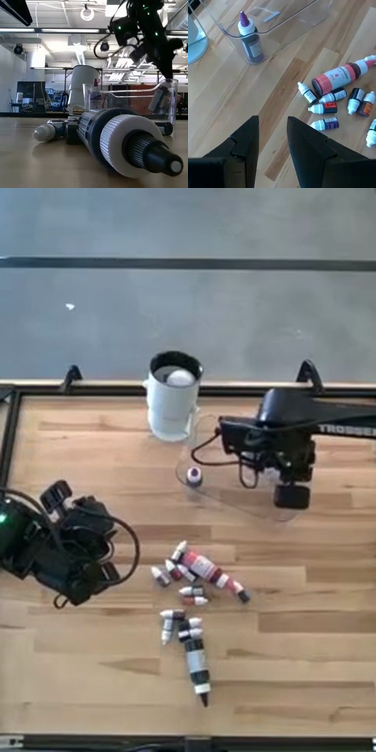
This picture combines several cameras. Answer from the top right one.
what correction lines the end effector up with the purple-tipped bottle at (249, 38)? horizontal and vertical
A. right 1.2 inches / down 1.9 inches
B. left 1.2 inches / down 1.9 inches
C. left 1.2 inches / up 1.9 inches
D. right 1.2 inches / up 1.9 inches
C
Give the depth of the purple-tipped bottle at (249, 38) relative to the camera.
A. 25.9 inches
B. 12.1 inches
B
